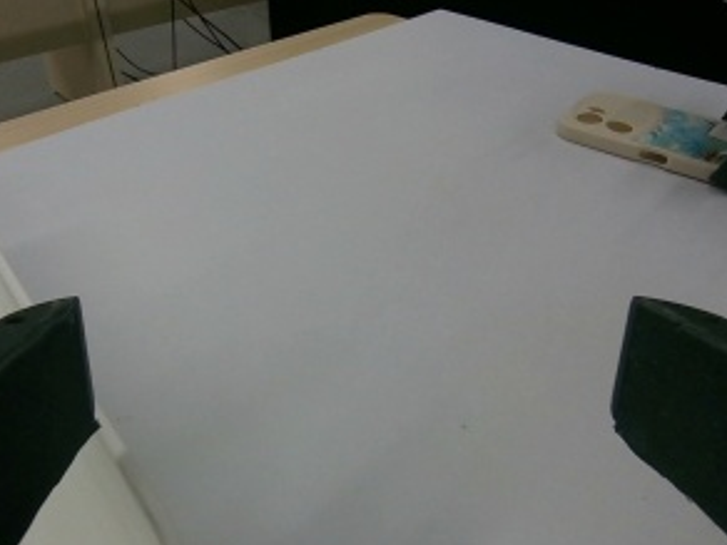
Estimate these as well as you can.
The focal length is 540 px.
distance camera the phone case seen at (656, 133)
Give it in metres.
0.400
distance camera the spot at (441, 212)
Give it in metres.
0.339
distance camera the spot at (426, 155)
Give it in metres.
0.392
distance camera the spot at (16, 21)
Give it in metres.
1.363
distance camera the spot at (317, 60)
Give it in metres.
0.520
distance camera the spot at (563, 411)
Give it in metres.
0.234
